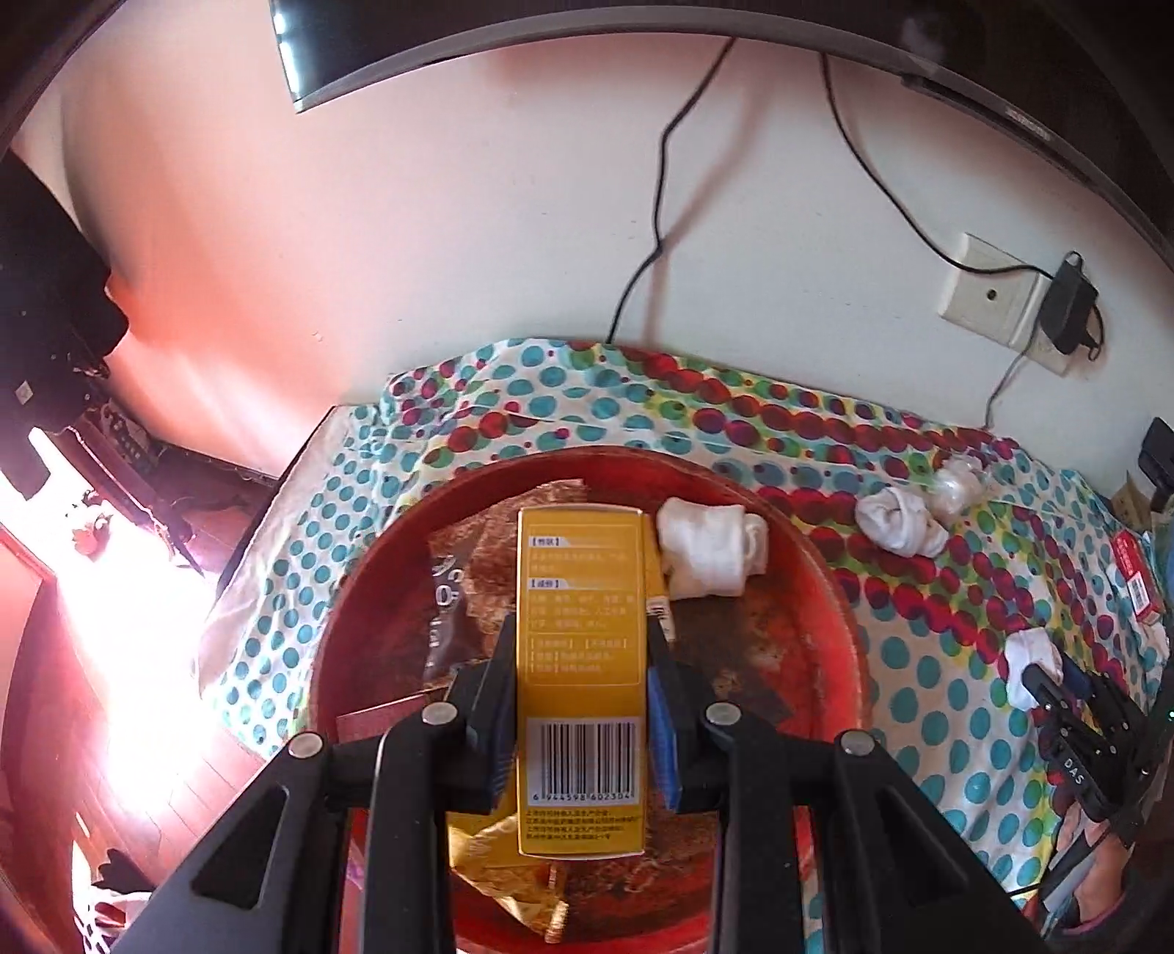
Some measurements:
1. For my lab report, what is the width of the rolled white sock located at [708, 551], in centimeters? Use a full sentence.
The breadth of the rolled white sock located at [708, 551] is about 6.5 centimeters.
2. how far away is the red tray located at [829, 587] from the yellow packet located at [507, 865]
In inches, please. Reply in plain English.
Straight-line distance, the yellow packet located at [507, 865] to the red tray located at [829, 587]: 9.1 inches.
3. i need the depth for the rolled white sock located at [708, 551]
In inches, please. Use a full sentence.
Seen from the camera, the rolled white sock located at [708, 551] lies at a depth of 9.9 inches.
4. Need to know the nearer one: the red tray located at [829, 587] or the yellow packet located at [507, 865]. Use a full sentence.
The red tray located at [829, 587] and the yellow packet located at [507, 865] differ in depth, and the closer of them is the yellow packet.
